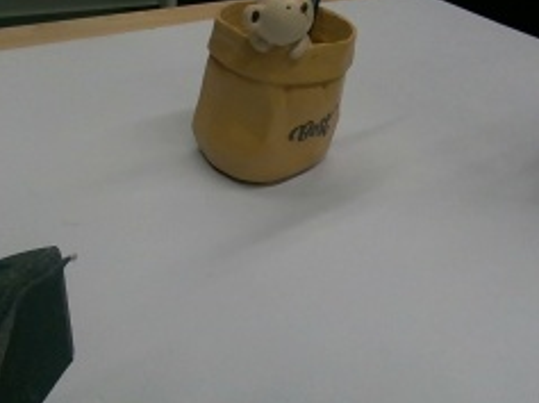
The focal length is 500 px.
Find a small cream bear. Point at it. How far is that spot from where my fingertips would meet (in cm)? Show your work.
Where the fingertips would meet: pixel (304, 274), depth ≈ 11.4 cm
Small cream bear: pixel (280, 17), depth ≈ 21.1 cm
Ahead = object depth − fingertip depth = 21.1 − 11.4 = 9.7 cm
Right of the fingertips ≈ -0.2 cm
Down from the fingertips ≈ -10.4 cm
Straight-line distance = √(ahead² + right² + down²) = √(9.7² + (-0.2)² + (-10.4)²) = 14.2 cm
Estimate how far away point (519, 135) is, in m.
0.366
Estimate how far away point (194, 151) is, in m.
0.297
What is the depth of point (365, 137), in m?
0.334
